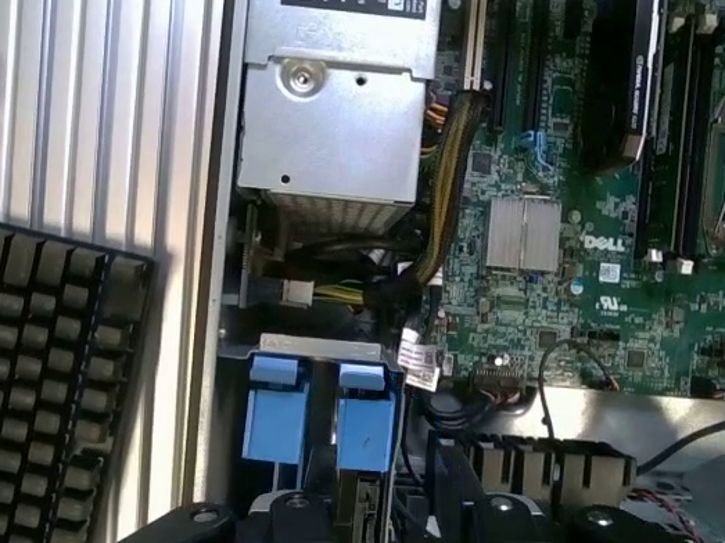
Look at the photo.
[request] I need to know which is nearer the camera, the surface at column 185, row 323 or the surface at column 226, row 177.
[reply] the surface at column 226, row 177
[request] Is the distance from the camera to the surface at column 289, row 301 greater than the distance to the surface at column 709, row 183? (yes/no)
[reply] no
[request] How far is the surface at column 542, row 352 from me, looking through this camera?
[reply] ~0.345 metres
